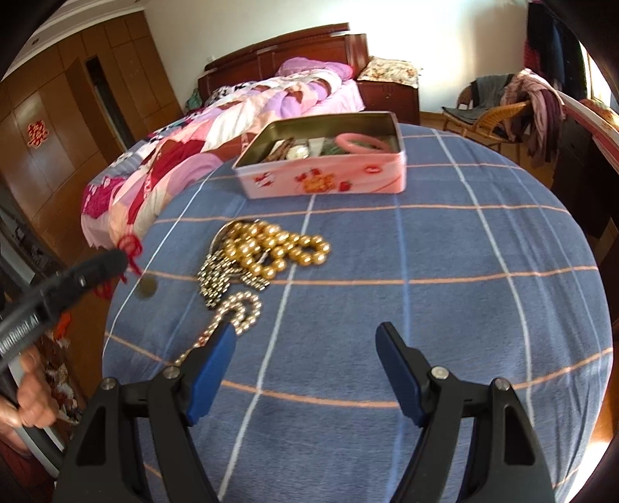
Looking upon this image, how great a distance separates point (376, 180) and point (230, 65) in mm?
2831

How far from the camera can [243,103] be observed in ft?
2.67

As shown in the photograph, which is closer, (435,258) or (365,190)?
(435,258)

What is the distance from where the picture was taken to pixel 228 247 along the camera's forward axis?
20.3 cm

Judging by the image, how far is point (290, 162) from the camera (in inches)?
9.25

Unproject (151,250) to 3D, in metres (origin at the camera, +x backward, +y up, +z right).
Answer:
(-0.262, 0.017, -0.195)

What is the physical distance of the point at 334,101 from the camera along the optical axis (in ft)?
4.00

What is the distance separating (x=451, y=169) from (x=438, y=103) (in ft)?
7.61

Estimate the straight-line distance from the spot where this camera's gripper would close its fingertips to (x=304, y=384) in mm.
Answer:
39

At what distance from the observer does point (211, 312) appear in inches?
7.41

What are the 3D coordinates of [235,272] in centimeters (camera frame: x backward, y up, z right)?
(-19.8, -0.7, -5.8)

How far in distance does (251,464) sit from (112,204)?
110.8 cm

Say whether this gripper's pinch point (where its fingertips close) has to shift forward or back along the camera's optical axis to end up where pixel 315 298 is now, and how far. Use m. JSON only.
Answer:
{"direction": "forward", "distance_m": 0.046}

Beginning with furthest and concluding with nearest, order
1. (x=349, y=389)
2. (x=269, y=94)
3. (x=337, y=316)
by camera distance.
(x=269, y=94)
(x=337, y=316)
(x=349, y=389)

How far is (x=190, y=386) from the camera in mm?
65

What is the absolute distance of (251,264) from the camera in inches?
7.68

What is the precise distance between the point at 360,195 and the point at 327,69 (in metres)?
1.85

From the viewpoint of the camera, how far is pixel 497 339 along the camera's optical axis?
0.11m

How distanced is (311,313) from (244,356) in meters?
0.06

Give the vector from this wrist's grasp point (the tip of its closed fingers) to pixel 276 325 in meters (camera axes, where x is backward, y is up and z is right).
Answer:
(-0.039, -0.008, -0.020)

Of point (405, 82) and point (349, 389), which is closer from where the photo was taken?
point (349, 389)

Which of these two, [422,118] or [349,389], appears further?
[422,118]

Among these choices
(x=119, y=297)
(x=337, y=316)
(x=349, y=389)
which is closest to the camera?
(x=349, y=389)

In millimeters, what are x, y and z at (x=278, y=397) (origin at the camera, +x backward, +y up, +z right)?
(-131, -84, -15)

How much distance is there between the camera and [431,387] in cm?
6.5

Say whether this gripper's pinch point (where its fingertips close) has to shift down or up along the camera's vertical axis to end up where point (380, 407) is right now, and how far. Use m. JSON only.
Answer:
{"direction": "down", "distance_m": 0.046}

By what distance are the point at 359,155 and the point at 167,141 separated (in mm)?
930
